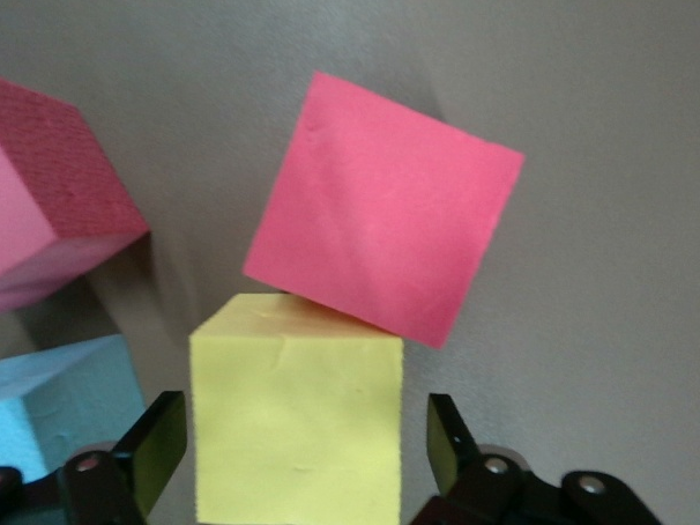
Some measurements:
Q: Setting something down next to the blue block seen at 38,406 but not between the yellow block seen at 298,381 and the blue block seen at 38,406, which side of the blue block seen at 38,406 should it go, left or right? Return JSON.
A: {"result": "left"}
Q: Is it false or true that the pink block seen at 388,200 lies on the side of the blue block seen at 38,406 opposite the left? Return JSON.
A: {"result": "true"}
